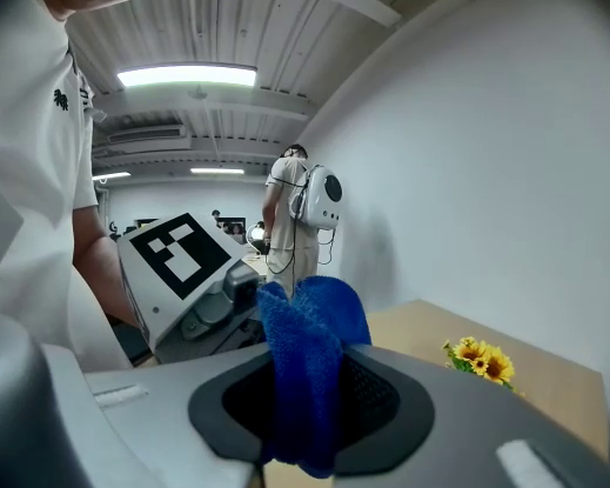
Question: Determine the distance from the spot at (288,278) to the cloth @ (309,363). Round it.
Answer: ~117 centimetres.

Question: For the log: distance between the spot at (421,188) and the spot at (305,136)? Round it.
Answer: ~217 centimetres.

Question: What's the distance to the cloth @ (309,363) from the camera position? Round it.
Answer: ~7 centimetres.

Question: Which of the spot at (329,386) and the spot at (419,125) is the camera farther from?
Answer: The spot at (419,125).

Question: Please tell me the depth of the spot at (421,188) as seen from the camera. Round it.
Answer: ~87 centimetres.

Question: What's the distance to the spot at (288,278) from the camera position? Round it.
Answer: ~122 centimetres.

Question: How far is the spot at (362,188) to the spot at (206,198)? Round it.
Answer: ~454 centimetres.

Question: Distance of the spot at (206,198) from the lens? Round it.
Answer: ~452 centimetres.

